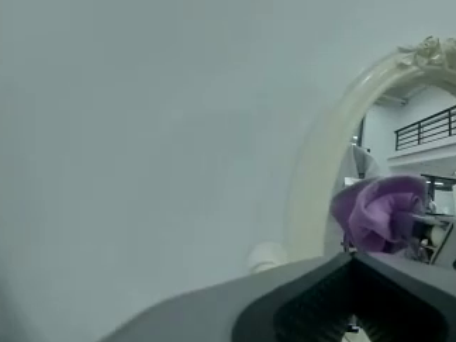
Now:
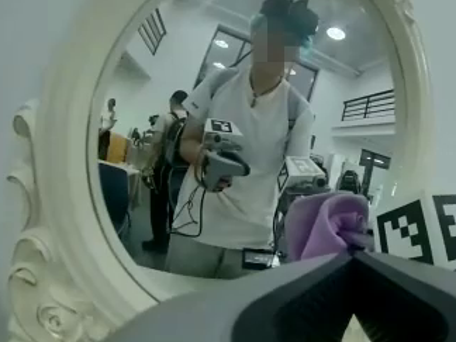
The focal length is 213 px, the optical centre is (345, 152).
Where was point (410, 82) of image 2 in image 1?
out of view
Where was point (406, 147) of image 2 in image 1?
out of view
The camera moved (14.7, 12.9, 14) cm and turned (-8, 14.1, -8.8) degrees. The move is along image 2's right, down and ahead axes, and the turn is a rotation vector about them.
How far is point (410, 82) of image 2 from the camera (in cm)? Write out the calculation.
Match in image 1: out of view, so can't triangulate
Estimated depth ≈ 37.7 cm
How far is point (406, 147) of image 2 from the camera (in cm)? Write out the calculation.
Match in image 1: out of view, so can't triangulate
Estimated depth ≈ 39.5 cm
